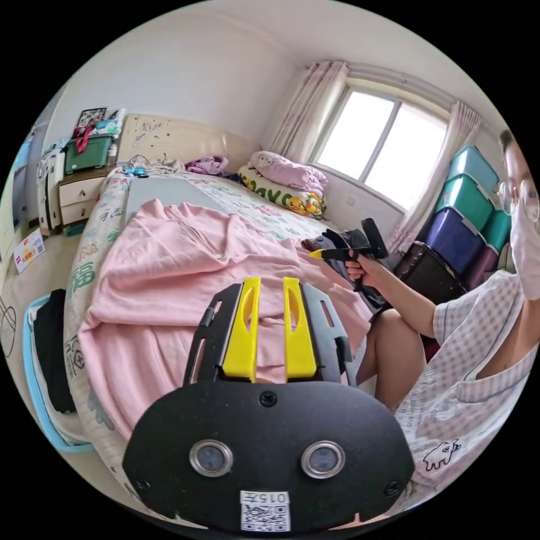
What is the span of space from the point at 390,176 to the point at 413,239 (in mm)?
886

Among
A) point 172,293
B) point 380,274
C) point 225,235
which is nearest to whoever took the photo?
point 172,293

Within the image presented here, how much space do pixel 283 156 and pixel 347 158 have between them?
2.877 feet

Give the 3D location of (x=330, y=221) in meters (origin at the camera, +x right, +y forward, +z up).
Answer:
(0.713, 1.843, 0.654)

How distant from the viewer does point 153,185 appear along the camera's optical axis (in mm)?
770

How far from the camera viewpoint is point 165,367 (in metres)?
0.164

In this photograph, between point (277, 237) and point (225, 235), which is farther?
point (277, 237)

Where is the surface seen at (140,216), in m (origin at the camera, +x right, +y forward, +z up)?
(-0.453, 0.403, 0.195)

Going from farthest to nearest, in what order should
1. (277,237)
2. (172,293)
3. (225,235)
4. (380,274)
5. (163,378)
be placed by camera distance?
(277,237), (225,235), (380,274), (172,293), (163,378)

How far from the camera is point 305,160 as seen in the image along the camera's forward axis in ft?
5.956

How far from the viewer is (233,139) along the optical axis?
1.691 meters

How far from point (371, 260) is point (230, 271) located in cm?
34.7

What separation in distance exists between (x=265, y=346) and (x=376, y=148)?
2407 mm

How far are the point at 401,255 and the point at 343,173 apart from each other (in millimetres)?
1252

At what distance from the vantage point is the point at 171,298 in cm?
25.6

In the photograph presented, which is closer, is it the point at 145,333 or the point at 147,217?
the point at 145,333

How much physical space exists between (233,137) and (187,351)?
99.55 inches

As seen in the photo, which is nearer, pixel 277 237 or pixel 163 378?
pixel 163 378

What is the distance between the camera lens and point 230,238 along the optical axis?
49.6cm

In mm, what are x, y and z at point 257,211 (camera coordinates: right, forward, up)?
(-100, 971, 402)

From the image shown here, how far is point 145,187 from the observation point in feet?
2.310

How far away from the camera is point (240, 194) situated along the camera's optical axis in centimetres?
124.9

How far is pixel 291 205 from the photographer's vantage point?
4.542 feet
